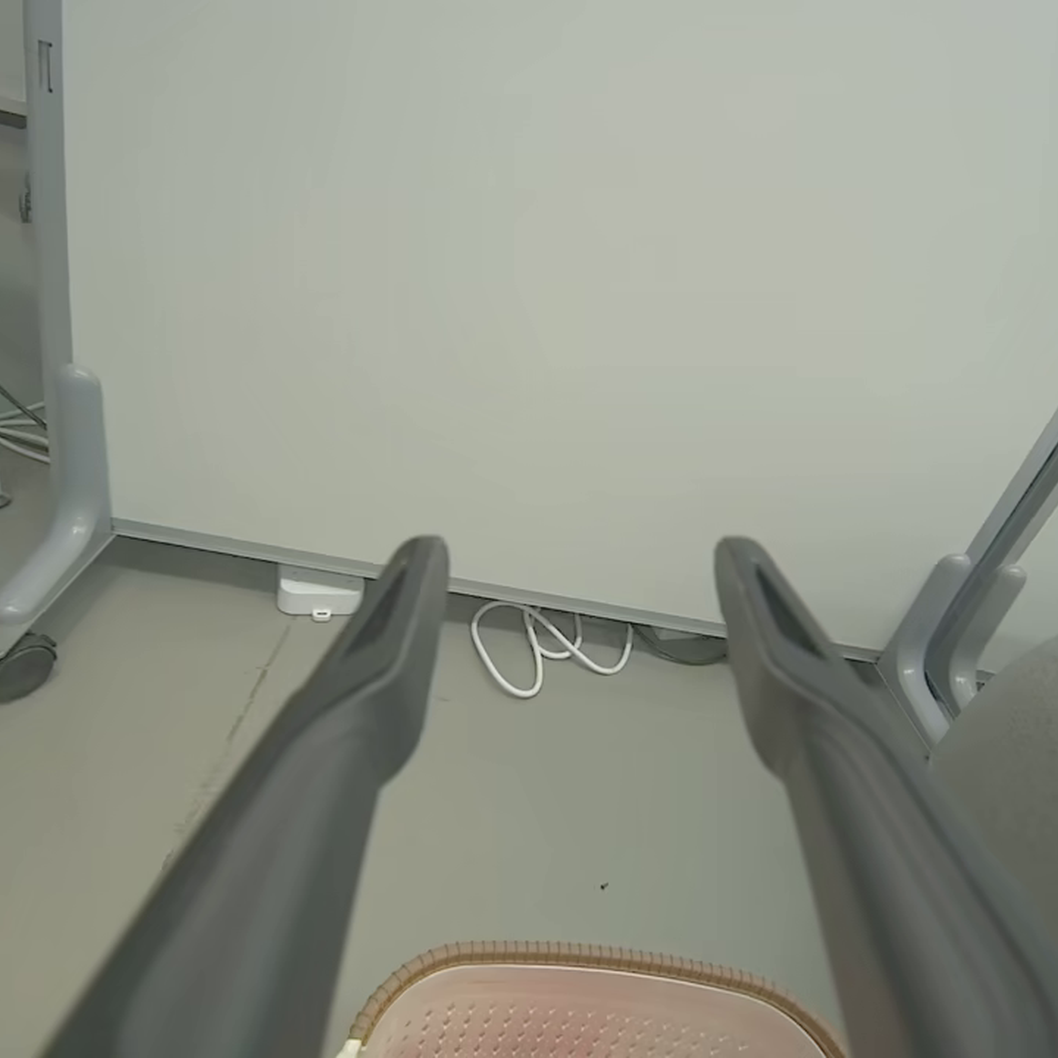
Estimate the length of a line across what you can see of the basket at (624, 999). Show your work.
Actual span ≈ 24.3 cm
Edges: (369, 999), (791, 999)
Span in pixels = 791 − 369 = 422 px
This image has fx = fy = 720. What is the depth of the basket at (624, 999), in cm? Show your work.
Depth = focal length × actual span / span in pixels = 720 × 24.3 / 422 = 41.5 cm
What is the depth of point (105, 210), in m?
0.582
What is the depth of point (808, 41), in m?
0.556
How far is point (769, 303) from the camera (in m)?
0.666
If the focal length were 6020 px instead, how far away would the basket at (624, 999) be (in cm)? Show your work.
Depth = focal length × actual span / span in pixels = 6020 × 24.3 / 422 = 346.6 cm
